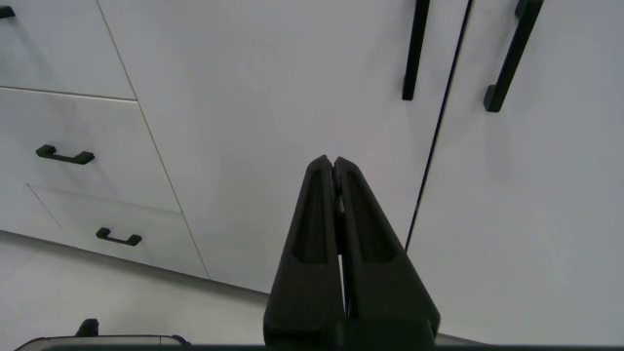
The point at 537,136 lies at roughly 0.334 m from the camera.
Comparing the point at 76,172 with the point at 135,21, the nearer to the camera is the point at 135,21.
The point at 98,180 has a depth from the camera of 0.586 m.
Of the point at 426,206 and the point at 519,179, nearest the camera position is the point at 519,179.
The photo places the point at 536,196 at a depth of 0.379 m.
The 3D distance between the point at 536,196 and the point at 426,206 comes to 0.127 m.
